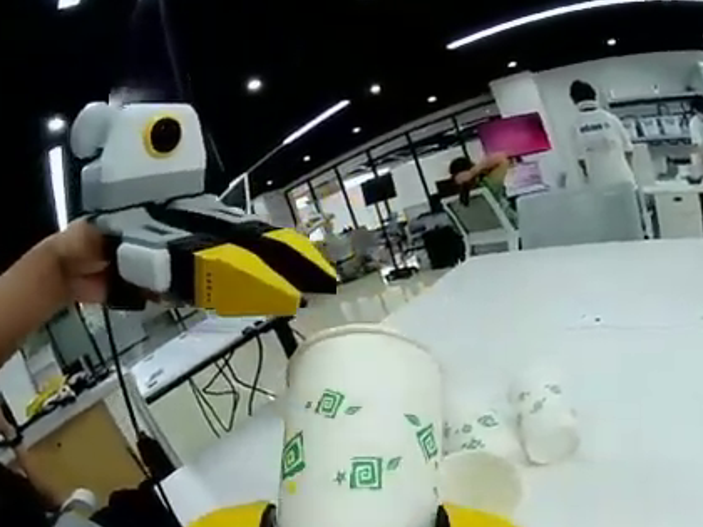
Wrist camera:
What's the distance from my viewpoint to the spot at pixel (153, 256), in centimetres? 14.5 cm
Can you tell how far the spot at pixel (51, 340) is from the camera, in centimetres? 408.1 cm
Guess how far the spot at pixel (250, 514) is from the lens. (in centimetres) 7.9 cm
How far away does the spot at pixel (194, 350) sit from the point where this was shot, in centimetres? 59.7 cm
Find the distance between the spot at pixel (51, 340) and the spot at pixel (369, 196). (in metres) 5.468 m
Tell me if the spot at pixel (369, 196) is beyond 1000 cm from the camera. no
